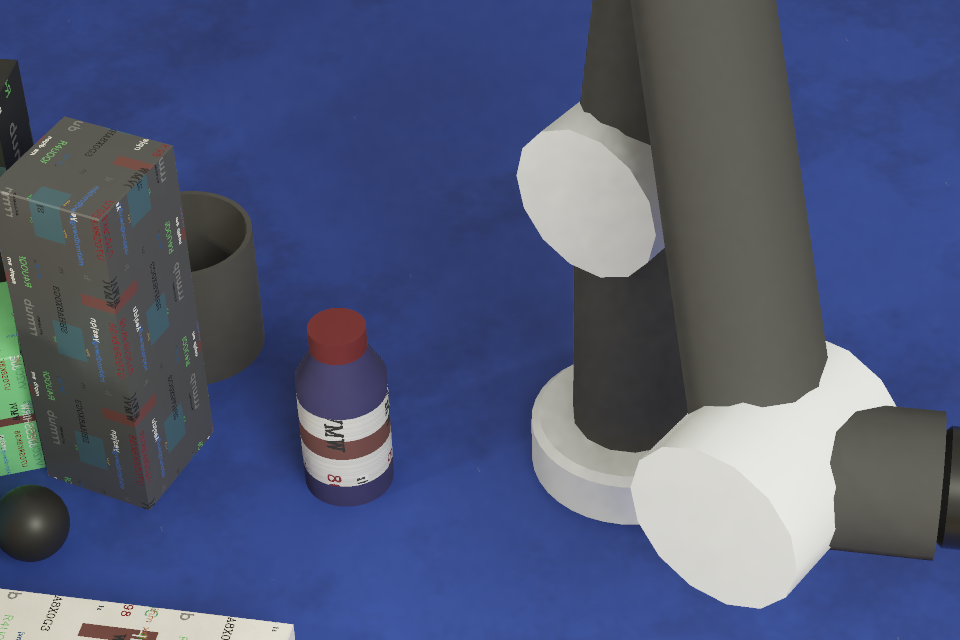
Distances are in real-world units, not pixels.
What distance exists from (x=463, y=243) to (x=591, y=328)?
25.1 cm

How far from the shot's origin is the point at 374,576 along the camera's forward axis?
110.7 cm

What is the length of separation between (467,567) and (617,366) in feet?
0.430

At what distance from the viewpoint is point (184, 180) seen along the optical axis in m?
1.374

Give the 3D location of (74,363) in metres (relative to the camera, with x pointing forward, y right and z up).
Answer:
(1.098, -0.206, -0.022)

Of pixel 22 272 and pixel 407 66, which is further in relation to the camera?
pixel 407 66

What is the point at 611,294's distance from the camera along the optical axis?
1.057 metres

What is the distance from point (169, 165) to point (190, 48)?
439mm

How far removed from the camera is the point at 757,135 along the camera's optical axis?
88.5 cm

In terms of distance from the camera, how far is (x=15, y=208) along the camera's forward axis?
1.043m

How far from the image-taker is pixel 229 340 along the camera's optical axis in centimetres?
121.2

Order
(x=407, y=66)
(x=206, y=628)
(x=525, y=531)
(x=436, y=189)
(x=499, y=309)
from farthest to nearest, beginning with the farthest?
(x=407, y=66)
(x=436, y=189)
(x=499, y=309)
(x=525, y=531)
(x=206, y=628)

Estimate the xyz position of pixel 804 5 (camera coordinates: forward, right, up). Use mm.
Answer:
(1515, 228, 221)

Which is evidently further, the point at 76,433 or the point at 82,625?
the point at 76,433

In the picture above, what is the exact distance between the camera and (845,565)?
3.626ft

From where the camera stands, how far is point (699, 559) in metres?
0.894

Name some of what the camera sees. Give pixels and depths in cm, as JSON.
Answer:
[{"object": "bottle", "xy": [344, 412], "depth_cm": 110.3}]

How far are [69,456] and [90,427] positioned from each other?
33 millimetres
